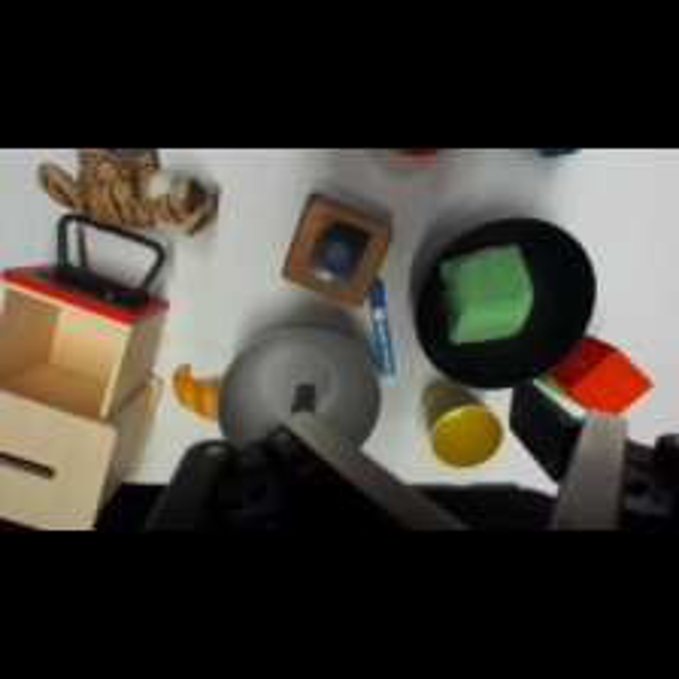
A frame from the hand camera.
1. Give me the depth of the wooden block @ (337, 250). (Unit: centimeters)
36.3
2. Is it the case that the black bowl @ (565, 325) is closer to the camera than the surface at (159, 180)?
No.
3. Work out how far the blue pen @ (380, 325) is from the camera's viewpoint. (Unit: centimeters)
41.4
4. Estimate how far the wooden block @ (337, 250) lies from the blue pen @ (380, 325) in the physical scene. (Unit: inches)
4.0
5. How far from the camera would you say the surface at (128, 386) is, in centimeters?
39.2
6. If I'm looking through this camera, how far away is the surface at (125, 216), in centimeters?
33.5
